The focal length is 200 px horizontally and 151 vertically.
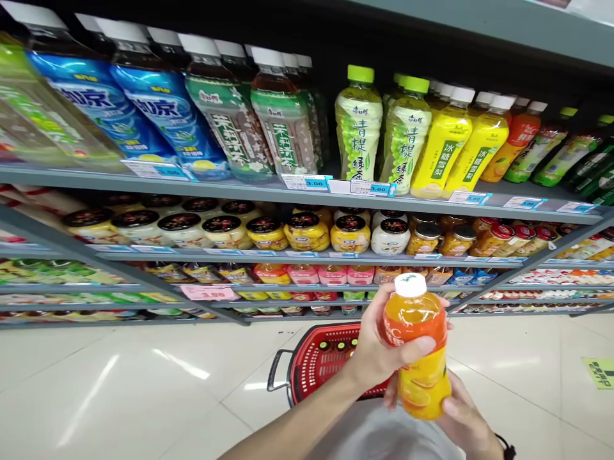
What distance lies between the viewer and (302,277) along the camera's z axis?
0.78 metres

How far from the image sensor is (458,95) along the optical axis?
0.691 ft

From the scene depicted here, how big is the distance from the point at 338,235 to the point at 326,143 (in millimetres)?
275

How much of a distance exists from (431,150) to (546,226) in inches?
20.53

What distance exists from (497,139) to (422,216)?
32.9cm

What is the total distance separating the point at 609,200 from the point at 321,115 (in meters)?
0.66

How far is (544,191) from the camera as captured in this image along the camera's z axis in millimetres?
336

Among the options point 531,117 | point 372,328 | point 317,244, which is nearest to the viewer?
point 372,328

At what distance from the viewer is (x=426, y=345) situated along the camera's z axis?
15.2 centimetres

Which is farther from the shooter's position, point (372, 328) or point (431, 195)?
point (431, 195)

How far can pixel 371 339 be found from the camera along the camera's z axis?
0.20 metres

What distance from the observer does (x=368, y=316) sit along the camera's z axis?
0.22 metres

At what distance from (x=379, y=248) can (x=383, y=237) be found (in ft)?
0.20

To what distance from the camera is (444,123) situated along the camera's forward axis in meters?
0.23

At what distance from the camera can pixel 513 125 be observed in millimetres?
276

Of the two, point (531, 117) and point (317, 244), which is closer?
point (531, 117)

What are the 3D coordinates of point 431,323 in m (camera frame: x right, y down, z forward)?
(0.110, 0.120, 0.167)

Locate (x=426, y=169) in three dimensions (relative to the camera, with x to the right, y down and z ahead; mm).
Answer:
(183, -136, 292)

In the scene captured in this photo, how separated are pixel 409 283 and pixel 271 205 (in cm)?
59.3

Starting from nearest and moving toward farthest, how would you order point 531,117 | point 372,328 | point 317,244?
point 372,328 < point 531,117 < point 317,244

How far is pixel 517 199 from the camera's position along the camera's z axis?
273 mm

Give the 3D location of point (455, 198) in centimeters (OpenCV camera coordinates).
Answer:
(25.9, -7.9, 31.0)
